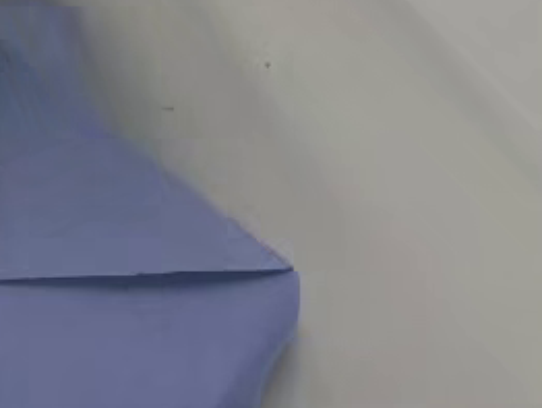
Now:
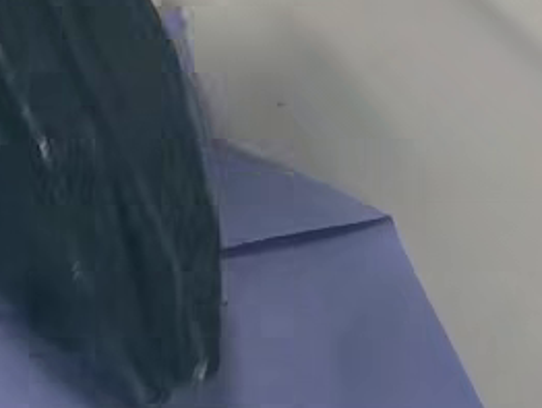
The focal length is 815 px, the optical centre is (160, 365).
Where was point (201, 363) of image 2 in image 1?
moved
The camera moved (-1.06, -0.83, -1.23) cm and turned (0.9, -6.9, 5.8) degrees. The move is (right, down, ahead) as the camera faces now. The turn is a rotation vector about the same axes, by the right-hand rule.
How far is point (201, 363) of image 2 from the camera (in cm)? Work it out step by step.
In image 1: it moved, so can't triangulate
Depth by eye: about 10.0 cm
